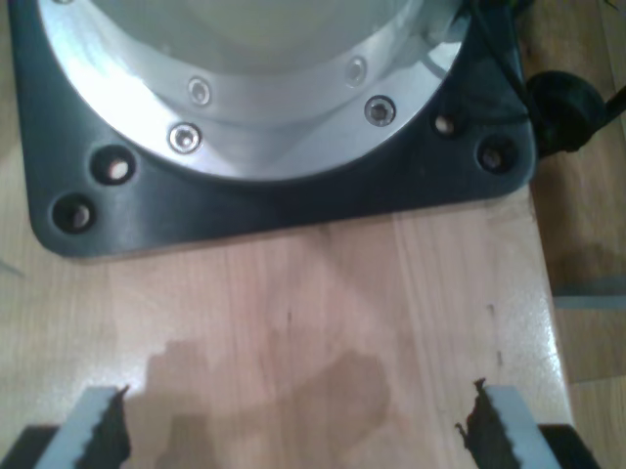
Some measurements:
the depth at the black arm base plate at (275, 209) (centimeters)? 16
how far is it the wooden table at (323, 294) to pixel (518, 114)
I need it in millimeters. 79
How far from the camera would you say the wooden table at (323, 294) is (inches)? 7
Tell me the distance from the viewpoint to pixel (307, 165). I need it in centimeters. 16
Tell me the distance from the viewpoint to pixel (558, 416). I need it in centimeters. 18
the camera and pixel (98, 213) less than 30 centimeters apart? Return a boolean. true
